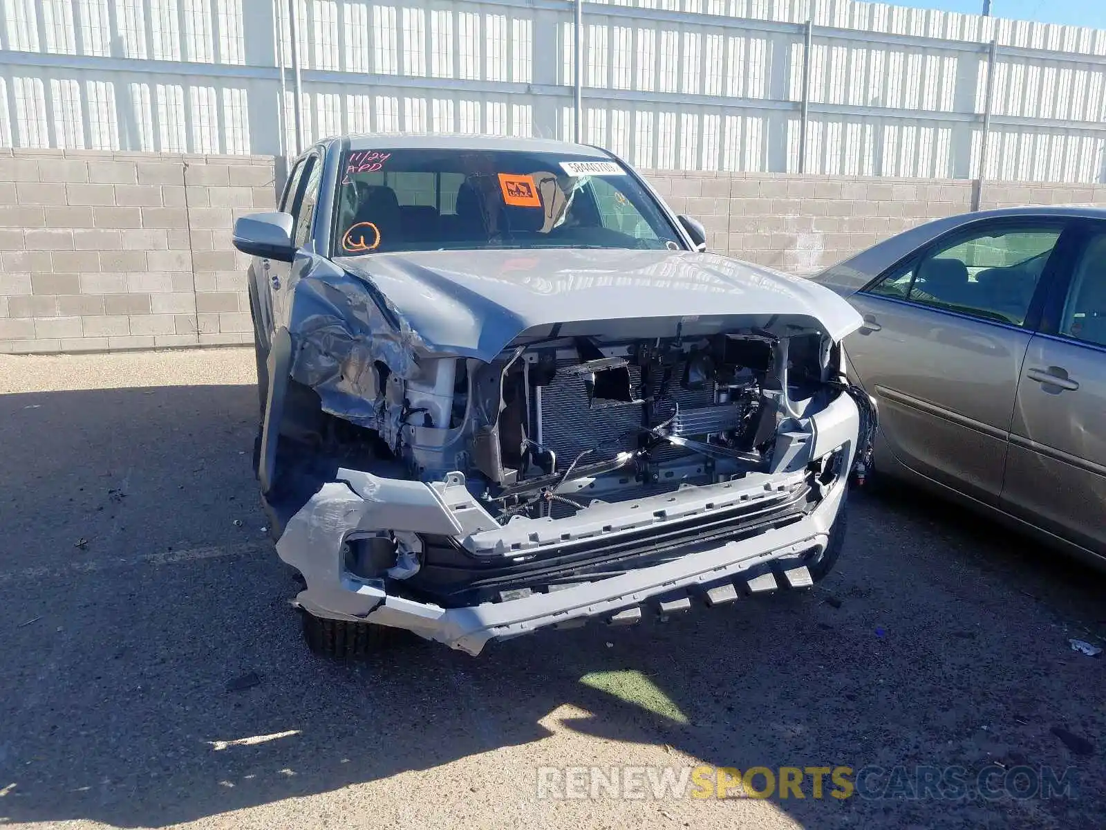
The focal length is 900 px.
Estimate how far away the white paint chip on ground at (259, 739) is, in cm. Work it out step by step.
Endpoints: (208, 746), (301, 733)
True span: about 30.3 cm
Span in pixels = sqrt((301 - 208)^2 + (746 - 733)^2) = 94 px
Distance = focal length * true span / span in pixels = 900 * 30.3 / 94 = 290.1 cm
